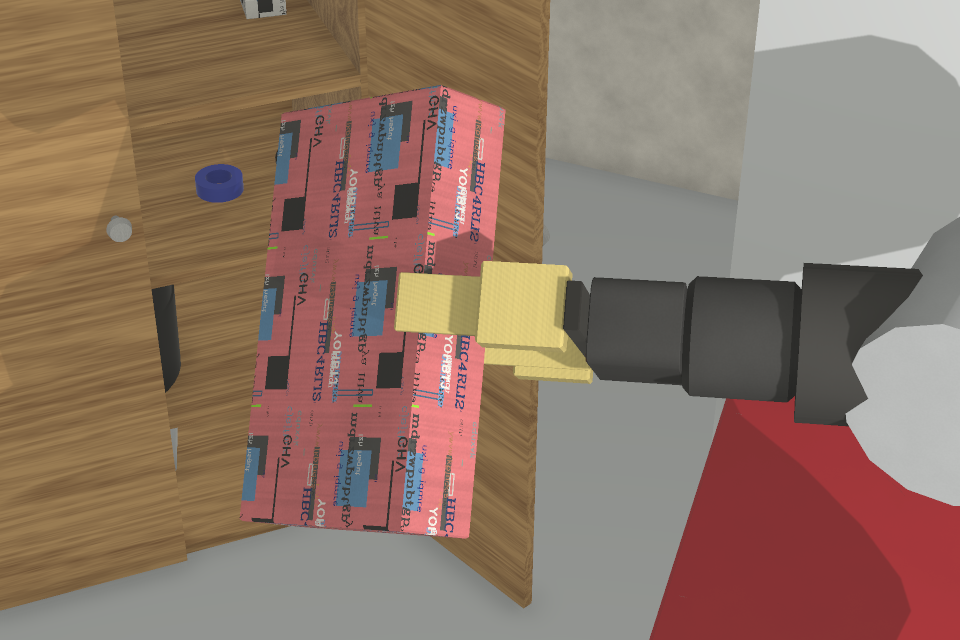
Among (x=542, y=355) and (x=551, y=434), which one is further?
(x=551, y=434)

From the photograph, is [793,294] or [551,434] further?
[551,434]

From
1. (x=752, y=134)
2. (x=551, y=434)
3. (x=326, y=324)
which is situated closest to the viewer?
(x=326, y=324)

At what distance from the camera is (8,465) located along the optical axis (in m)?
2.051

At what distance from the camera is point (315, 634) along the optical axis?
7.041 feet

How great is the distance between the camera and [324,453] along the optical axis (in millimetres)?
695

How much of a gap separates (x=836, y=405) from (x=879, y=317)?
0.123 ft

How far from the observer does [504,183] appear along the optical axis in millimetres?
1844

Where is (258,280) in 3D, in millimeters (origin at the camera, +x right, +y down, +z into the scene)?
(-298, -53, 2356)

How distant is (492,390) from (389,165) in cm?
133.9

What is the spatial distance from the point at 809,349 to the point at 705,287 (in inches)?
1.93

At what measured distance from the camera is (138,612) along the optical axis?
7.133 ft

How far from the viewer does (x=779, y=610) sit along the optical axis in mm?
890

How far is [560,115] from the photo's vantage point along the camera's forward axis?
297.8 centimetres

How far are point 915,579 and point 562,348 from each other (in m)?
0.346

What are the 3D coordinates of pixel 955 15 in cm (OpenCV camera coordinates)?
(24.0, -15.4, 88.7)

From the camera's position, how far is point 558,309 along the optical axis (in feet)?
2.124

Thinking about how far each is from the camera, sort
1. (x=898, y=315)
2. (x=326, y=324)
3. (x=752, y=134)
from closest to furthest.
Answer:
1. (x=898, y=315)
2. (x=326, y=324)
3. (x=752, y=134)

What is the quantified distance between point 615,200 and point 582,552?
840 millimetres

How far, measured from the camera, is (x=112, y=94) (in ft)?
6.007

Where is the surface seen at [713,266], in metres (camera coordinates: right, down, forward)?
(0.370, -0.085, 2.778)

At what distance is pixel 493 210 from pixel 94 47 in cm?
118.5
